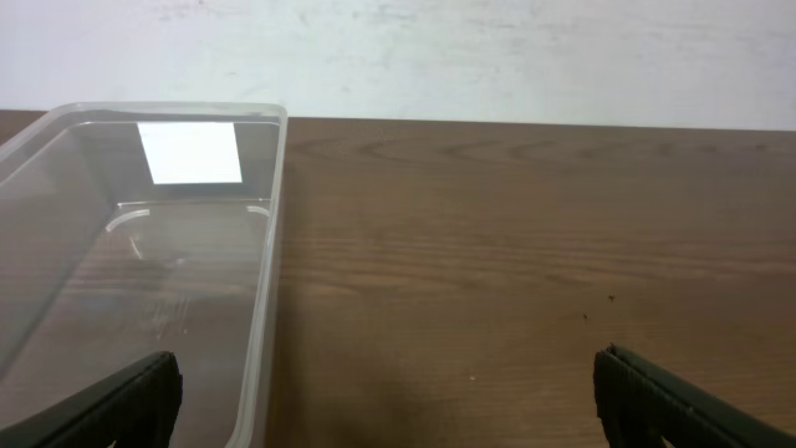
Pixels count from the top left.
1. Distance of the container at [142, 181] from the gripper fingertips, in cm? Just the number.
38.2
